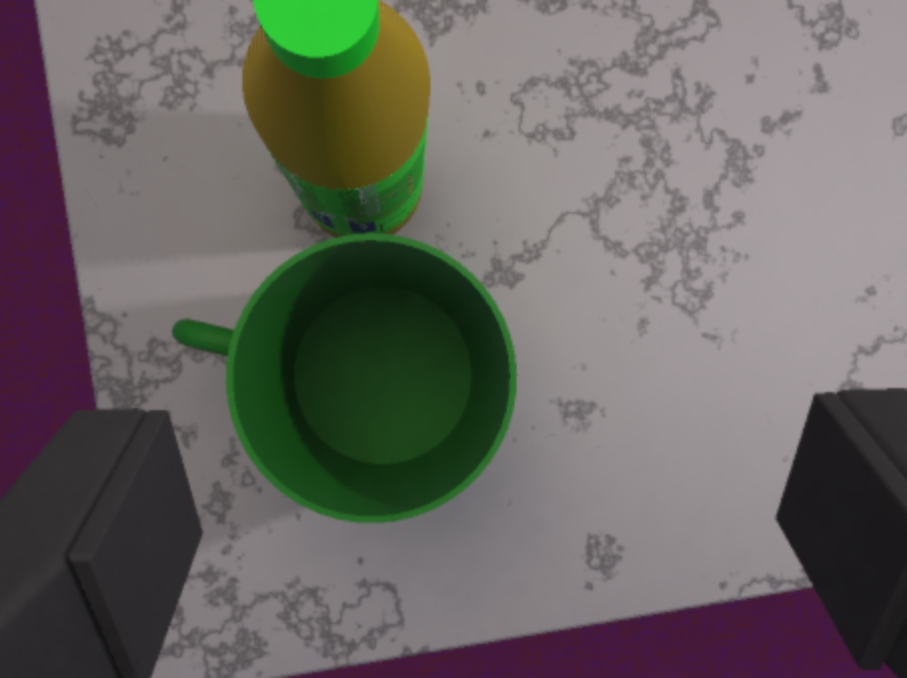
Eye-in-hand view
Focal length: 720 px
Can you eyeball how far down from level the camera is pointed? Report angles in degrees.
86 degrees
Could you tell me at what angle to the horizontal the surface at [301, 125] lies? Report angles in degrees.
64 degrees
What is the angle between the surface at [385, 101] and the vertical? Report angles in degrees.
26 degrees
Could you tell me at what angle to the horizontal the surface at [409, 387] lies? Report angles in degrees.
0 degrees
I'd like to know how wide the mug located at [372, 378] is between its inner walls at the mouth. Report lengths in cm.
9cm
